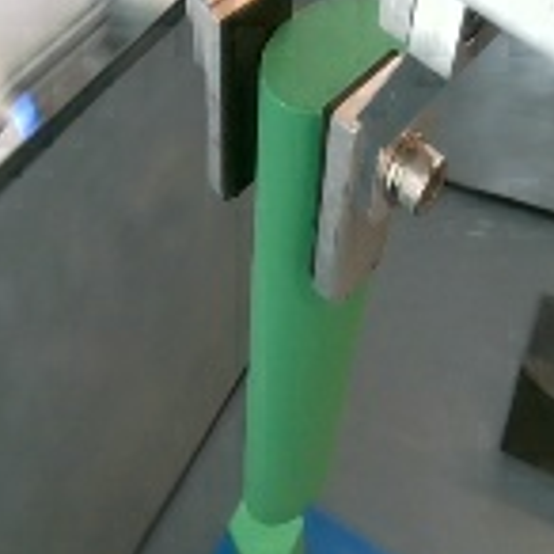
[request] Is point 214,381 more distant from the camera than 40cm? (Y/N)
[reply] Y
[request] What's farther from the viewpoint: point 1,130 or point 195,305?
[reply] Point 1,130, I'd say.
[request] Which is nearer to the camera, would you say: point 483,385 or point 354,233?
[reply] Point 354,233 is closer.
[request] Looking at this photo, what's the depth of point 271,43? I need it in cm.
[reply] Roughly 14.1cm.
